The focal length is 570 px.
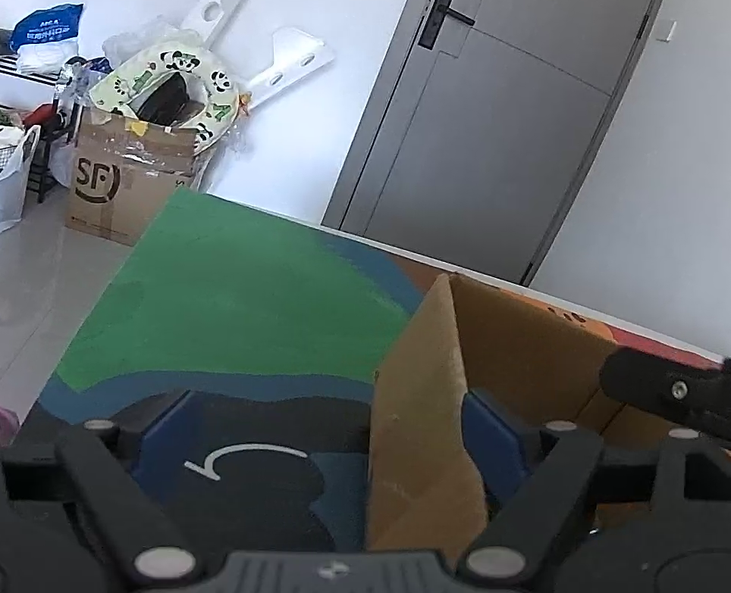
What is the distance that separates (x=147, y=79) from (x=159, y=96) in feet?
0.29

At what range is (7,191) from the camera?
142.3 centimetres

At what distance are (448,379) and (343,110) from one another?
1770mm

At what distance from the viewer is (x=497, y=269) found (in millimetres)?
2230

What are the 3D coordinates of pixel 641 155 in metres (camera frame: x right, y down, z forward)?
(0.934, -0.459, 1.697)

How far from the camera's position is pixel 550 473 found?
0.09 m

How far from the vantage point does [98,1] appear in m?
1.57

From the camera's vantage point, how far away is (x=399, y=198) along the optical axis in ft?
6.68

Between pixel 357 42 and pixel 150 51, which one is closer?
pixel 150 51

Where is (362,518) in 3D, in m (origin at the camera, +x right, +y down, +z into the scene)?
(0.000, 0.111, 0.268)

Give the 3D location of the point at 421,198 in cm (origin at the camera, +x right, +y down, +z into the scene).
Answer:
(20.8, -35.9, 204.4)

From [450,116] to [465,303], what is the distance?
5.694 ft

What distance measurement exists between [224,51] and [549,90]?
3.762 ft

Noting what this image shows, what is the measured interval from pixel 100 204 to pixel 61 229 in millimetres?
185

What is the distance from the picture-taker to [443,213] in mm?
2086

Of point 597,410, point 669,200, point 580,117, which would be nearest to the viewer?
point 597,410

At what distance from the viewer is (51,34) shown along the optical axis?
1525mm

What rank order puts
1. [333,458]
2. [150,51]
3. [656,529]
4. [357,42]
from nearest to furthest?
[656,529] → [333,458] → [150,51] → [357,42]

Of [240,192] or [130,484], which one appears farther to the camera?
[240,192]

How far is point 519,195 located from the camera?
2.07 meters

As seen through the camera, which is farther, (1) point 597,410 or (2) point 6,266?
(2) point 6,266

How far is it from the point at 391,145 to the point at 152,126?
2.726 ft

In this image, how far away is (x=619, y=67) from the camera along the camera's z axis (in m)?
1.83
